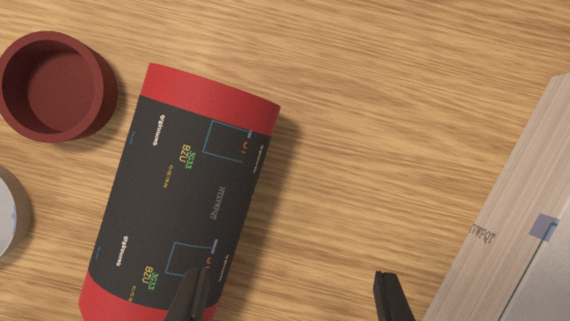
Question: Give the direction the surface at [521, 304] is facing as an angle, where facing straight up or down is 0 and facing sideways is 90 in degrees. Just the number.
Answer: 0

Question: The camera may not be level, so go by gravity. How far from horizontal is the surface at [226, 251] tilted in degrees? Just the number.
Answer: 66

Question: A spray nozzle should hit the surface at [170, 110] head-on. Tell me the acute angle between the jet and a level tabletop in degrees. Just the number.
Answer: 74

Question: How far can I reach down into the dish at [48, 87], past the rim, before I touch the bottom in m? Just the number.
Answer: 0.02

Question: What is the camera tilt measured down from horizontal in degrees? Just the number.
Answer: 87

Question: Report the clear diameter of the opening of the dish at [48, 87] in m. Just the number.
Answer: 0.05

